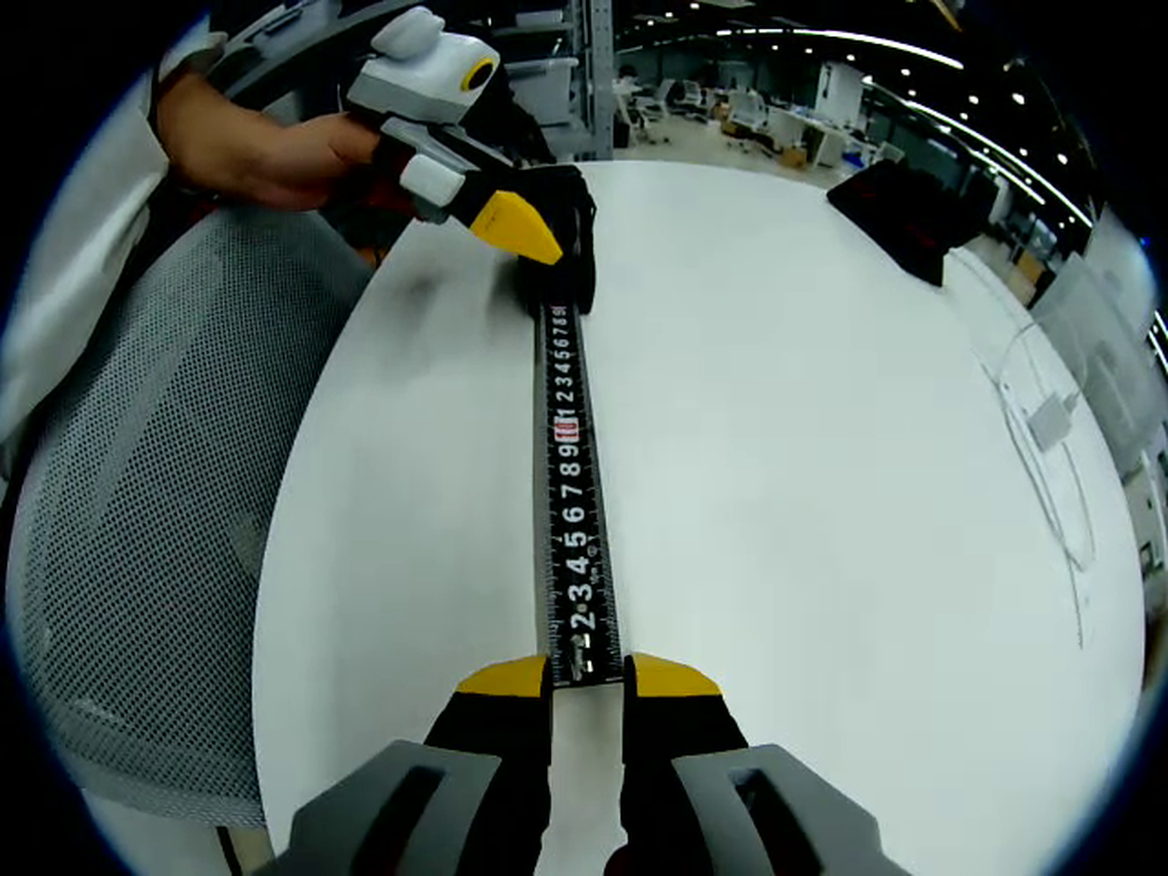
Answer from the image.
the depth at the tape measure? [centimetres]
approximately 14.9 centimeters

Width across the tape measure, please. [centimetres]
approximately 2.6 centimeters

